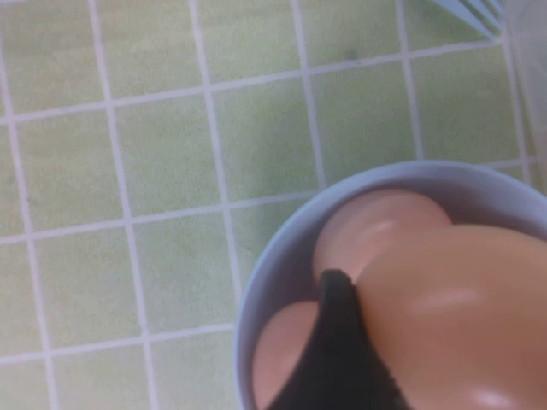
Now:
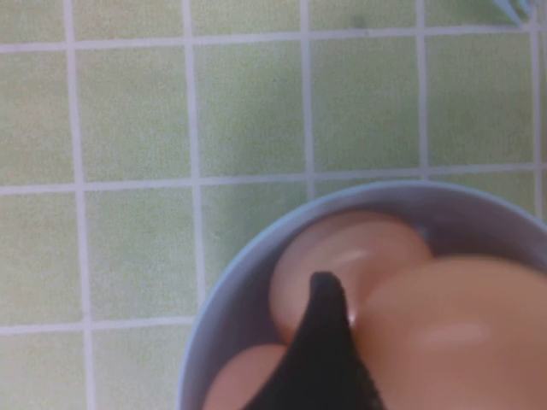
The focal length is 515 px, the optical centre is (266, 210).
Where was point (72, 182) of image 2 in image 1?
[121, 218]
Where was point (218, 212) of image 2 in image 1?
[247, 230]
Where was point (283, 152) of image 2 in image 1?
[297, 173]
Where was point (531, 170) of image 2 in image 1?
[519, 164]
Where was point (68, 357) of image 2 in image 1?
[132, 368]
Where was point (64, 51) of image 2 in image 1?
[104, 109]
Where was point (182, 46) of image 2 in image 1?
[202, 93]
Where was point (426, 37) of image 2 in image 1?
[411, 60]
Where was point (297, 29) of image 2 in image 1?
[298, 67]
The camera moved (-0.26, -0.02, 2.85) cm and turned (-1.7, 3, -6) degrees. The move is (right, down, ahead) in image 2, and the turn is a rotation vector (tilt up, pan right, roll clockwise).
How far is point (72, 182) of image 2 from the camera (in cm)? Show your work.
In image 1: (121, 218)
Lens distortion: small
Corrected for the turn = (121, 218) rotated by (1.7, -3, 6) degrees = (92, 186)
Parallax in x = 92 − 72 = 20 px
Pixels from centre = 92 − 266 = -174 px
Depth = (focal length × move right − pixels from centre × move ahead) / parallax = (515 × (-0.26) − (-174) × 2.85) / 20 = (-133.9 − (-495.9)) / 20 = 362 / 20 = 18.1 cm
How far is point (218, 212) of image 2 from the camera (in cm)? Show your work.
In image 1: (247, 230)
Lens distortion: small
Corrected for the turn = (247, 230) rotated by (1.7, -3, 6) degrees = (219, 211)
Parallax in x = 219 − 218 = 1 px, too small to triangulate
Estimated depth ≈ 18.6 cm
